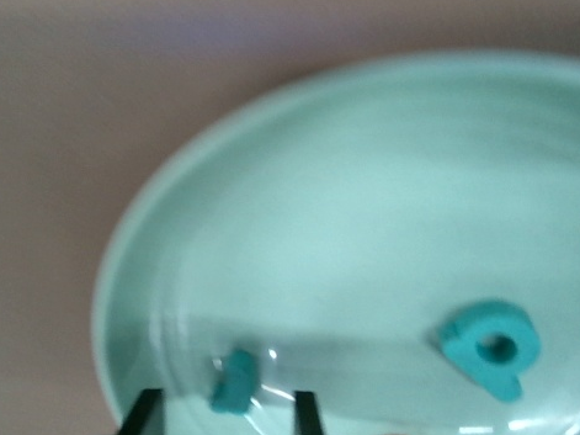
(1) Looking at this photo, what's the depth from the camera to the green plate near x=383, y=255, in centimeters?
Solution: 14.1
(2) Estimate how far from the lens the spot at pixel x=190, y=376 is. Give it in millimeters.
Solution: 169
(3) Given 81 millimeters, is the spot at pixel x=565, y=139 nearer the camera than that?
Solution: No.
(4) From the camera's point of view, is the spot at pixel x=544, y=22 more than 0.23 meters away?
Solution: No.
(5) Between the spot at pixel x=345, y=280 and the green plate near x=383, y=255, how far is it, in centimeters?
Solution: 1.4
